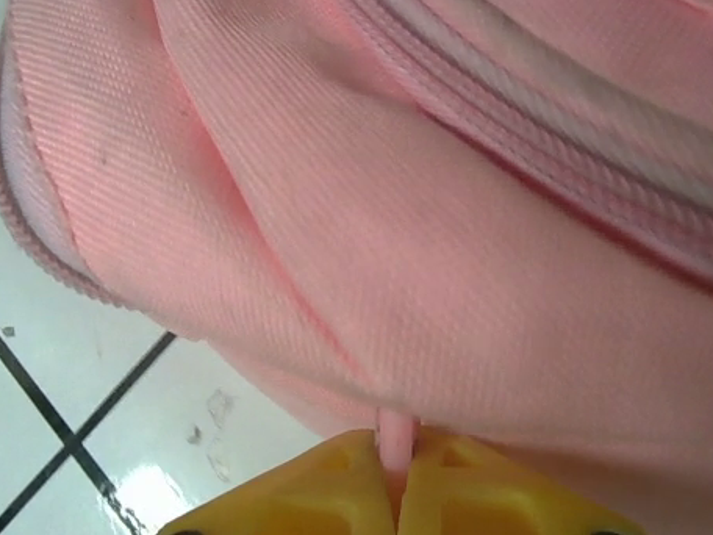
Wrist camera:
[request] Can you tell how far point [338, 504] is from the camera?
[reply] 7.1 centimetres
[request] What's the z-distance of point [149, 498] from the camera?
[reply] 16.7 centimetres
[request] What's the spatial distance between point [149, 534] and point [421, 430]?
[reply] 10.9 centimetres
[request] Which one is closer to the lens, point [634, 532] or point [421, 430], in this image?
[reply] point [634, 532]
[request] Check whether the distance from the camera to point [149, 534] exceeds 10 centimetres.
[reply] yes
[request] distance point [63, 324] and point [149, 498]
[reply] 6.1 centimetres
[request] what is distance of point [330, 523] to the camera
[reply] 7.2 centimetres
[request] Let me know the depth of point [63, 324].
[reply] 19.3 centimetres
